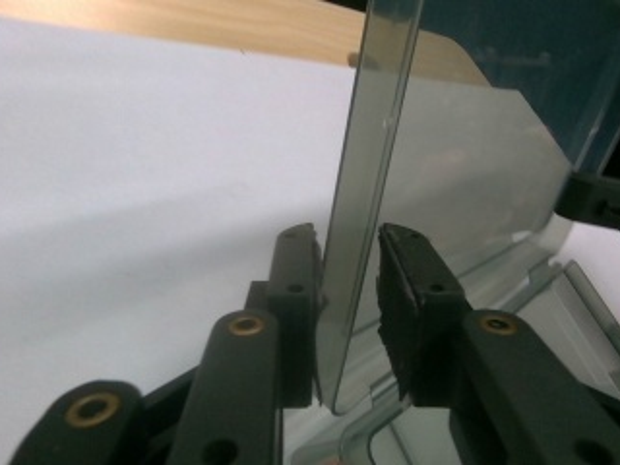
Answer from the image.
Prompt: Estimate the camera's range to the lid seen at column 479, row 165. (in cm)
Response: Roughly 17.4 cm.

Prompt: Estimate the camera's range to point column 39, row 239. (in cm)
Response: Roughly 12.3 cm.

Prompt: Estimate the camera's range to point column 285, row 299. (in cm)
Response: Roughly 7.5 cm.

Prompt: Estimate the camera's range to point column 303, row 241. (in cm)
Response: Roughly 9.9 cm.

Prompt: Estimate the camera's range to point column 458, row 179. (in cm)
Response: Roughly 16.7 cm.

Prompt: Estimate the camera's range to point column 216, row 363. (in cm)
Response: Roughly 6.0 cm.

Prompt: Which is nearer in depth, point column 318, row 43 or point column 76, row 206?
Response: Point column 76, row 206 is in front.

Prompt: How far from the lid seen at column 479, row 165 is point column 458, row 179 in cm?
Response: They're about 1.4 cm apart.

